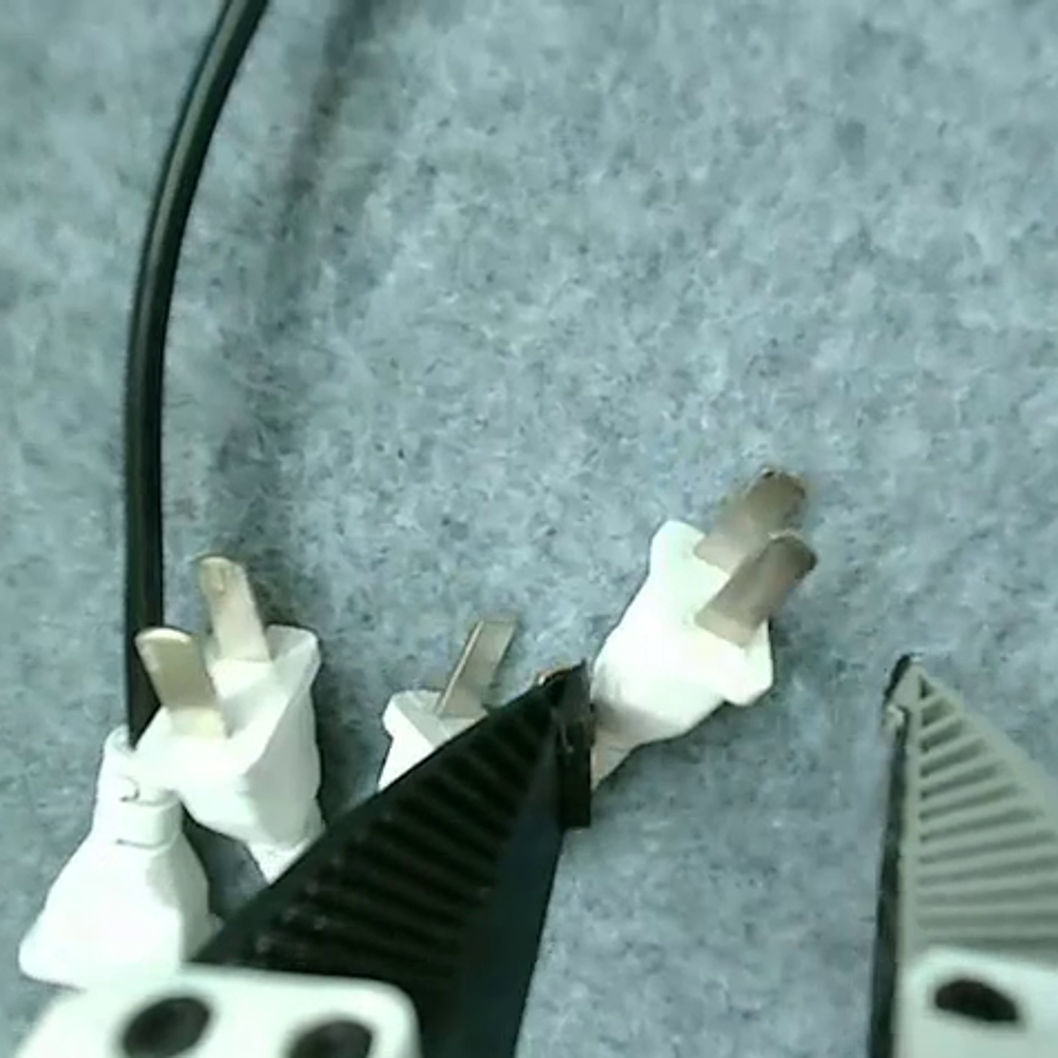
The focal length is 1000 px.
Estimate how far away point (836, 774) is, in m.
0.139
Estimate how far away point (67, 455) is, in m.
0.118
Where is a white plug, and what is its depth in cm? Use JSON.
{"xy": [680, 649], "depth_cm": 11.7}
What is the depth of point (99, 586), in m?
0.125
